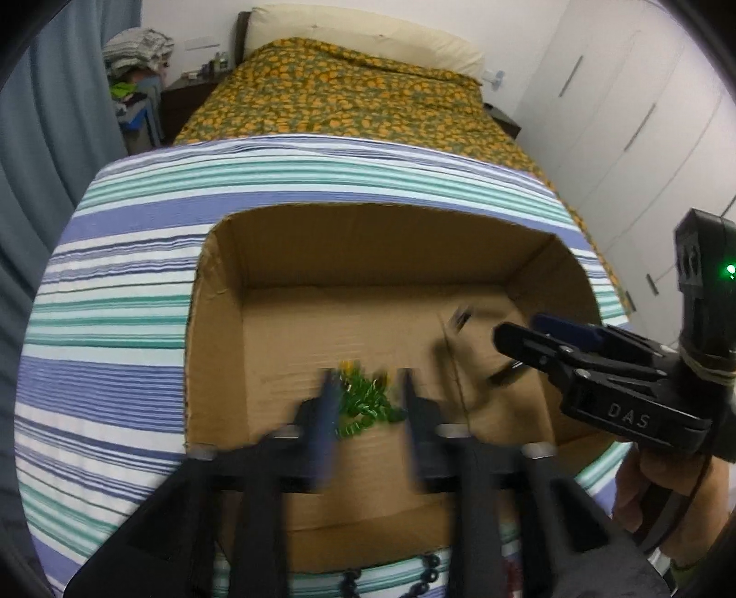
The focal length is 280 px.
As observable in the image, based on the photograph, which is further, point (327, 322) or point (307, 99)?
point (307, 99)

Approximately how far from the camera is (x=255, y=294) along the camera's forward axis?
216 mm

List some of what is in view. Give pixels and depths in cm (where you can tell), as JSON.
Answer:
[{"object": "striped cloth", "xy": [114, 285]}, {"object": "bed", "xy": [349, 92], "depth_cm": 121.2}]

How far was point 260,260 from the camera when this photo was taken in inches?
7.38

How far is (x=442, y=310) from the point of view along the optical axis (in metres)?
0.256

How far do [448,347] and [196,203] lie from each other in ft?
0.998

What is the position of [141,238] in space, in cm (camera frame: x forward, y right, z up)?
(22.8, -24.0, 7.1)

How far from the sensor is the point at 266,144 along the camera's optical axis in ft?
1.116

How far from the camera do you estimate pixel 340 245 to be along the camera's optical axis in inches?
7.65

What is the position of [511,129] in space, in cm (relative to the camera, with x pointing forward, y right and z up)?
(178.7, 120.5, 144.5)

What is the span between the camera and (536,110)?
169.1 cm

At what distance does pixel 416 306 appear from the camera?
251 mm

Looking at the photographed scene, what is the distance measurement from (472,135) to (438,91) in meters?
0.471

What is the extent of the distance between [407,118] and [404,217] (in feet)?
4.369

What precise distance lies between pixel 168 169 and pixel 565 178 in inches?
93.36

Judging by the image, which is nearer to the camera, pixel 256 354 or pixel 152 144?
pixel 256 354

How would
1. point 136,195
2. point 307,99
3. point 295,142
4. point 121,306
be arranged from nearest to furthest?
point 121,306, point 136,195, point 295,142, point 307,99

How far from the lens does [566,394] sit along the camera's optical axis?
0.093 metres
